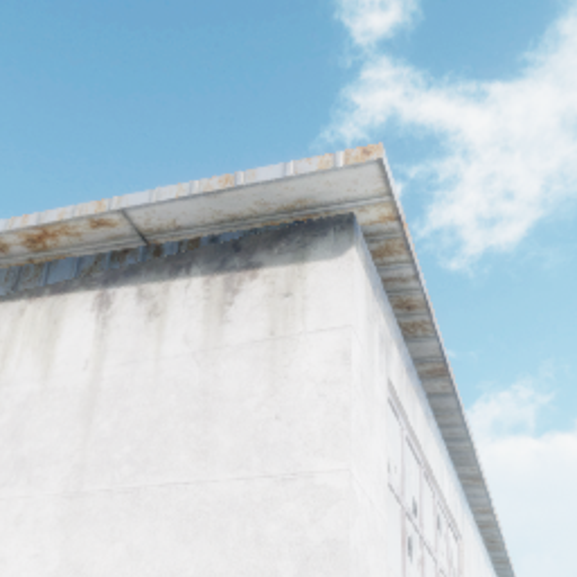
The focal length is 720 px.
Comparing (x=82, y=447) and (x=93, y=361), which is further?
(x=93, y=361)

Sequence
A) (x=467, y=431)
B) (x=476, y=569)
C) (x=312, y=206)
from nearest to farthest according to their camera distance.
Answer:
(x=312, y=206) → (x=467, y=431) → (x=476, y=569)

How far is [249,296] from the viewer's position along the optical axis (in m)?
7.20

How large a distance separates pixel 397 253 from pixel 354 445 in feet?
7.95

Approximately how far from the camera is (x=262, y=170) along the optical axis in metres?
7.24

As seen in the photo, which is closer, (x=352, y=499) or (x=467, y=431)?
(x=352, y=499)

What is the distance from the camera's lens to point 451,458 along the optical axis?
1171 centimetres

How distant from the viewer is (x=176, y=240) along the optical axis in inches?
316

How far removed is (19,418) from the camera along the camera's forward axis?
24.1ft

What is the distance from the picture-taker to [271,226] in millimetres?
7638

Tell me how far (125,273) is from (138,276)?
20 centimetres

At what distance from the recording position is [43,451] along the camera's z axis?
22.8ft

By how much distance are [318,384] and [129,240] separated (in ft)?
9.99

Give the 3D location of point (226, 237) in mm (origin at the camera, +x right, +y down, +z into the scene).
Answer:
(-670, -490, 7779)

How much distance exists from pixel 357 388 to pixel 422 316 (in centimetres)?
243

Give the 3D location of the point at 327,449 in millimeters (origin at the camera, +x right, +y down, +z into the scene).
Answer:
(324, 1330, 5900)

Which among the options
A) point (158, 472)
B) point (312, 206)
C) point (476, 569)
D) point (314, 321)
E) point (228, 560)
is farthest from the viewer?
point (476, 569)

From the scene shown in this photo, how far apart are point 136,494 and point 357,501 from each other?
200cm

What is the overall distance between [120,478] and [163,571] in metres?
1.08

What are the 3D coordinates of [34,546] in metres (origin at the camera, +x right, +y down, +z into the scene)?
(-2.40, 2.41, 6.29)

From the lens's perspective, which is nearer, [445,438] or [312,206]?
[312,206]

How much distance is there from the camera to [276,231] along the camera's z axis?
7.58 meters

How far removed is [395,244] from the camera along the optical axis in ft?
25.1
